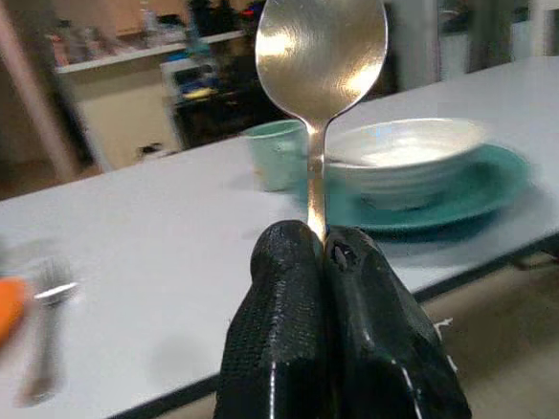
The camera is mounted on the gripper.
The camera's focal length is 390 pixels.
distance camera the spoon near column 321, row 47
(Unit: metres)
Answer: Somewhere near 0.126 m.
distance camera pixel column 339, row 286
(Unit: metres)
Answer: Somewhere near 0.068 m.
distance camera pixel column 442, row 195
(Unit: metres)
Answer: Somewhere near 0.357 m.
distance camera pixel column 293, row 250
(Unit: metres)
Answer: Somewhere near 0.077 m.
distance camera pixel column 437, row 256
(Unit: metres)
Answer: Somewhere near 0.296 m.
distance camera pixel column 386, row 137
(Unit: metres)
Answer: Somewhere near 0.430 m.
